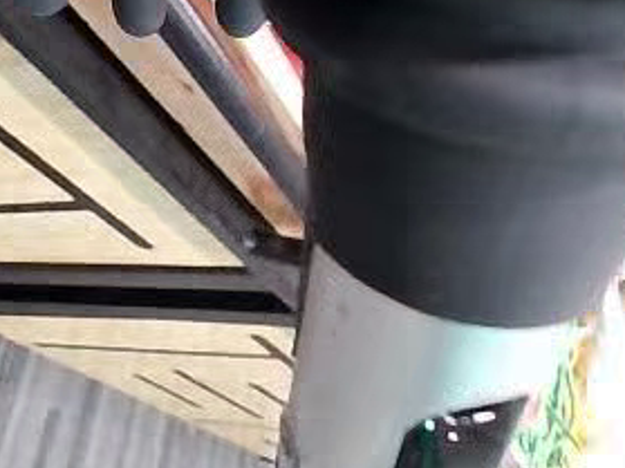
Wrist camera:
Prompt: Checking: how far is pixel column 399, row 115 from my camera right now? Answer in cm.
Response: 7.0 centimeters

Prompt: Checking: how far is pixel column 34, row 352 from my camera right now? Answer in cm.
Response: 102.3 centimeters

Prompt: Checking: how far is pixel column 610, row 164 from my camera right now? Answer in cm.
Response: 7.1 centimeters

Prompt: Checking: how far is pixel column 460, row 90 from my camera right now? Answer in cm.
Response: 6.5 centimeters

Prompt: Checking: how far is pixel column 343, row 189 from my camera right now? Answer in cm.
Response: 8.2 centimeters

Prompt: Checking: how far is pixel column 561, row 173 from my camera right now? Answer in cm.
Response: 7.2 centimeters

